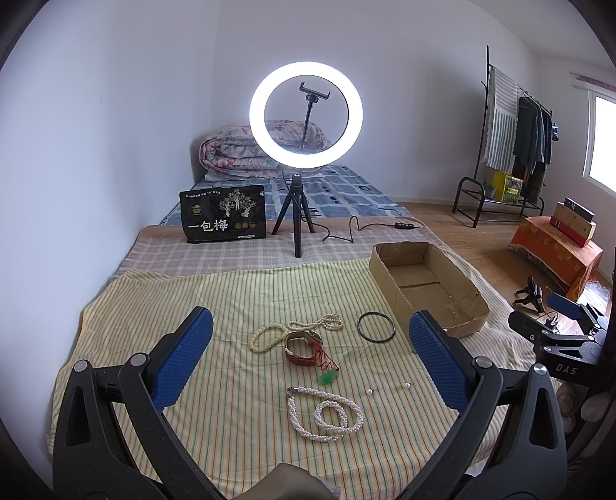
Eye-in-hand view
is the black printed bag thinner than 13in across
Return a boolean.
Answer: true
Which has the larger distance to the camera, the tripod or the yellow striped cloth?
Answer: the tripod
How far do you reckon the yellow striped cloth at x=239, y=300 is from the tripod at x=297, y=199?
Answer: about 11.3in
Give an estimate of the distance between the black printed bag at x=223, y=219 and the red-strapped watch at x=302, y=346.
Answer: about 15.9in
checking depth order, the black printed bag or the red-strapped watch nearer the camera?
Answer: the red-strapped watch
